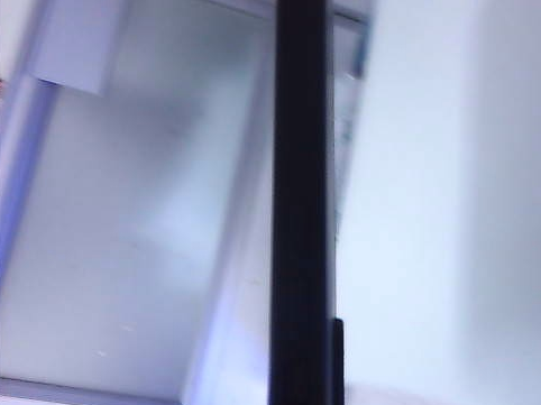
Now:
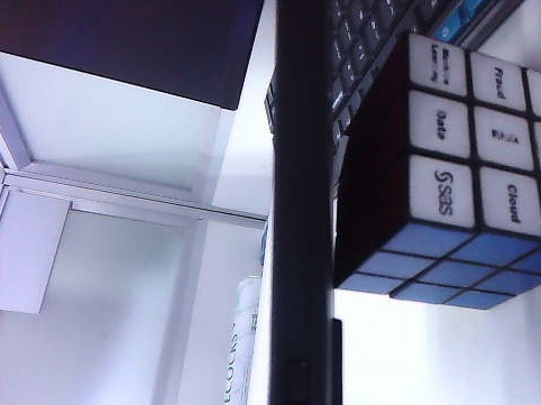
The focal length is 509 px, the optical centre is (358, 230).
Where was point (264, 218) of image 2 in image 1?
[363, 19]
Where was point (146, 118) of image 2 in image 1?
out of view
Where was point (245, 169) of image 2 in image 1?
out of view
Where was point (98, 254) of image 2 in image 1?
[168, 38]
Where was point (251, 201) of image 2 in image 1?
out of view
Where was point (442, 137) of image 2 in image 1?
out of view
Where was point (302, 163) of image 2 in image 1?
moved
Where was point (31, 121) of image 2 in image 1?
out of view
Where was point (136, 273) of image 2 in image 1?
[211, 68]
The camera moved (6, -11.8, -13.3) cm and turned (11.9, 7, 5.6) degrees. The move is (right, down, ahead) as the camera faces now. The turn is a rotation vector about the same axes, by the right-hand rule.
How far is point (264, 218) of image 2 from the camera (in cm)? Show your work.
In image 1: (363, 19)
Lens distortion: small
Without the rotation = (363, 19) rotated by (-11.9, -7, -5.6) degrees = (287, 137)
Disparity in y = 137 − 218 = -81 px
Pixels from centre = 137 − 230 = -93 px
Depth = (focal length × move down − pixels from centre × move ahead) ÷ disparity = (509 × (-11.8) − (-93) × (-13.3)) ÷ (-81) = (-6006.2 − 1236.9) ÷ (-81) = -7243.1 ÷ (-81) = 89.4 cm
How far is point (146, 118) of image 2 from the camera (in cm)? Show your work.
In image 1: out of view, so can't triangulate
Depth by eye ≈ 66.6 cm
